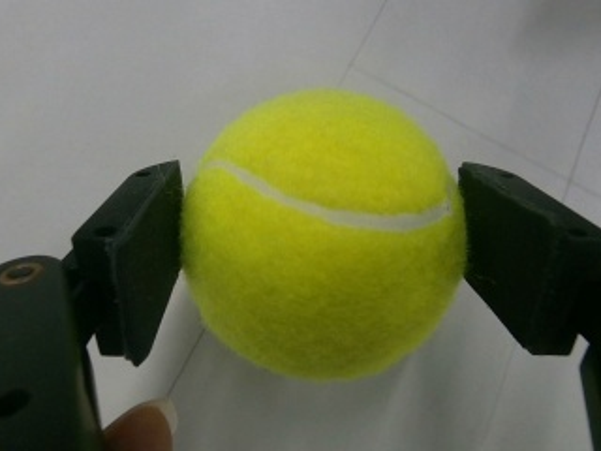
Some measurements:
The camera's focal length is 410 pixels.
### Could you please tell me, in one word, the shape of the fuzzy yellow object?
Round

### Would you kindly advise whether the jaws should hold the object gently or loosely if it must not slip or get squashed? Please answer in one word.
Gently

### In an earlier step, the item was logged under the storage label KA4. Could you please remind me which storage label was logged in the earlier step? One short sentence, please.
The storage label logged earlier was KA4.

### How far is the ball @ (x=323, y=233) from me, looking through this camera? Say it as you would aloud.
Seven centimetres.

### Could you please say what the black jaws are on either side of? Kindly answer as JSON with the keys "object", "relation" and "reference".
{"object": "black jaws", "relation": "on either side of", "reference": "tennis ball"}

